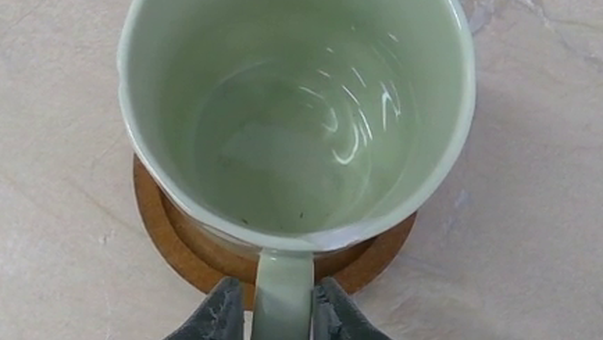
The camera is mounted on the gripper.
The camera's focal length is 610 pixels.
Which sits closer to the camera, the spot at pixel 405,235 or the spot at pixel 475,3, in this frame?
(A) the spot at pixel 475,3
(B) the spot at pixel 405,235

B

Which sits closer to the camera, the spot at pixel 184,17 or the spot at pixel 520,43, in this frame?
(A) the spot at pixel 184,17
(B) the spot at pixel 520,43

A

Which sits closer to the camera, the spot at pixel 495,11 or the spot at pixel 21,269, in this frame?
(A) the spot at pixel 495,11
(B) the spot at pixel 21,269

B

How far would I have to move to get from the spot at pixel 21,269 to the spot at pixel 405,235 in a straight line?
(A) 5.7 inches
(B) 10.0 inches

A

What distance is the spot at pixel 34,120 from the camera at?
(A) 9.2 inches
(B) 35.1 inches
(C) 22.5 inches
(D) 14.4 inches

A

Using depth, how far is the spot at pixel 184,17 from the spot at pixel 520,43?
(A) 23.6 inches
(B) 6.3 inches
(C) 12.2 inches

B

